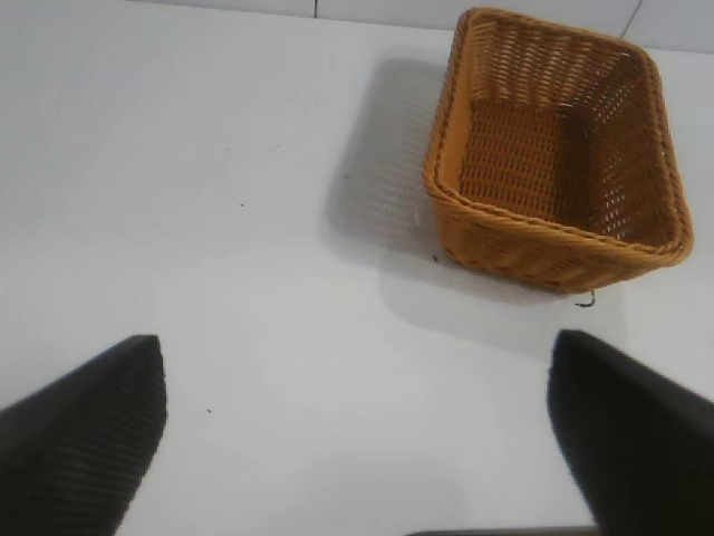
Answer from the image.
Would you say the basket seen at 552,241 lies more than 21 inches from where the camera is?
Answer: no
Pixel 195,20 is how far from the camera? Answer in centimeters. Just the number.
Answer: 64.9
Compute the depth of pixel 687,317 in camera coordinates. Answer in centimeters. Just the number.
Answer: 47.2
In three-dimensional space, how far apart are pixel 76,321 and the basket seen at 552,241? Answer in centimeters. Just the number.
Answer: 32.7
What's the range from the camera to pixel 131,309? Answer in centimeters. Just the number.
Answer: 40.4
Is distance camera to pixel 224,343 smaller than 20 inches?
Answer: yes
